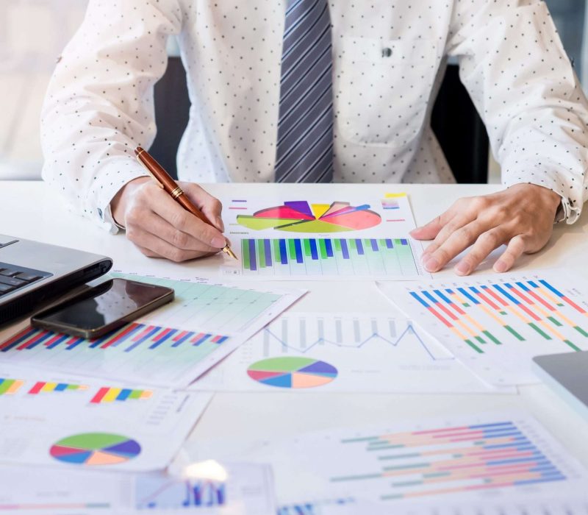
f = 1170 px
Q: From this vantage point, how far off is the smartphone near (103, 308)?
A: Roughly 1.06 m
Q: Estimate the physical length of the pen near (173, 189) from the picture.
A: Roughly 0.16 m
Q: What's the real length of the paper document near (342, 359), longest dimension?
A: Roughly 0.27 m
